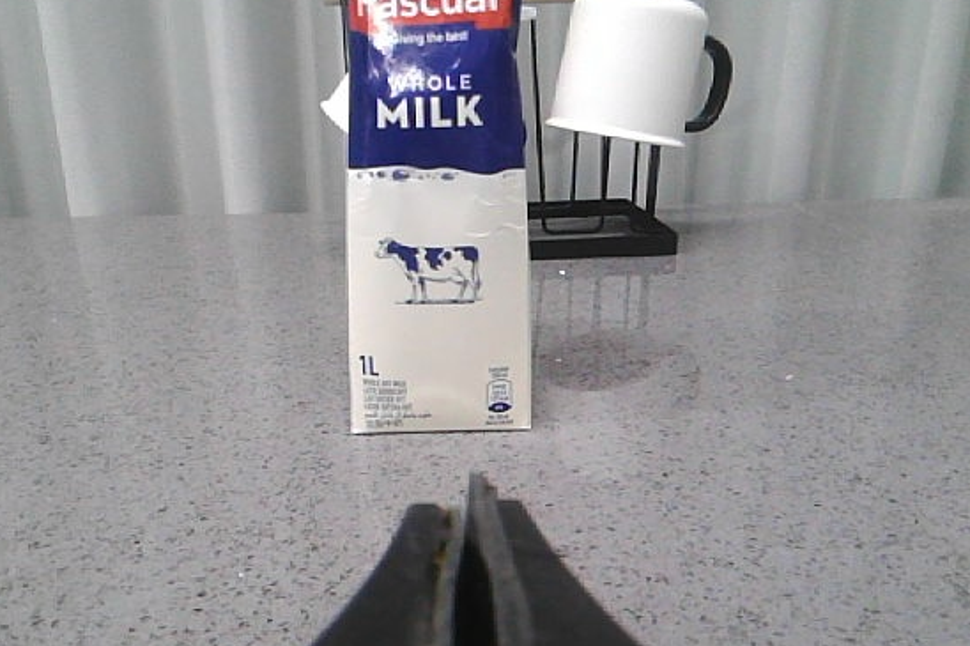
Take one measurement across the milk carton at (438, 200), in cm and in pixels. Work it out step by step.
Real span ≈ 6.5 cm
Edges: (348, 203), (525, 198)
Span in pixels = √((525 - 348)² + (203 - 198)²) = 177 px
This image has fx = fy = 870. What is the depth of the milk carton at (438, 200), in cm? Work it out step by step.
Distance from the camera = focal length · real span / span in pixels = 870 · 6.5 / 177 = 31.9 cm
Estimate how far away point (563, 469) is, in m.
0.329
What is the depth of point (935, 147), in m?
0.776
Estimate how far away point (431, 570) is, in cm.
9.6
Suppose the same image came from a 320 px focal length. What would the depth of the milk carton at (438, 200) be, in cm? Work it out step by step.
Distance from the camera = focal length · real span / span in pixels = 320 · 6.5 / 177 = 11.8 cm
